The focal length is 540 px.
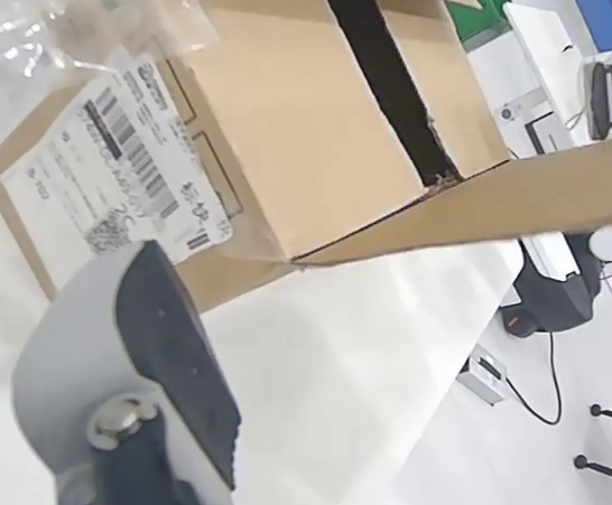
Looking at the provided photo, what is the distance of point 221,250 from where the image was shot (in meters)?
0.23

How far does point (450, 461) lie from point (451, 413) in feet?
0.51

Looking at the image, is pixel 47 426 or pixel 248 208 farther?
pixel 248 208

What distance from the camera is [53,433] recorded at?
0.291 ft

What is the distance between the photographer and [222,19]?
0.23m

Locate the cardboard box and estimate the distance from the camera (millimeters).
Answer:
(242, 35), 232 millimeters

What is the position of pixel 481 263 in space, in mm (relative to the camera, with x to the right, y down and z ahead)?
(236, 15, 698)

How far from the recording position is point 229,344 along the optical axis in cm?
37.7

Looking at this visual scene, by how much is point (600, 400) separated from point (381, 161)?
285.9cm

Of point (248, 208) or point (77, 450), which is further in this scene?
point (248, 208)

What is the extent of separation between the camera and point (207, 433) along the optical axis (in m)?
0.10

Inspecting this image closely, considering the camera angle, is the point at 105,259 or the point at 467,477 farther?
the point at 467,477

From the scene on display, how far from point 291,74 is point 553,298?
1.90 meters

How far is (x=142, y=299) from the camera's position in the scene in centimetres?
10.3

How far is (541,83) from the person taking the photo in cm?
151.9

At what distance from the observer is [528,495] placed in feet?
5.92

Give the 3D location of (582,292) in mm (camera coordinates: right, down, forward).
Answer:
(1064, 158, 1916)

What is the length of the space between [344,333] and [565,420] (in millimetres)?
2177
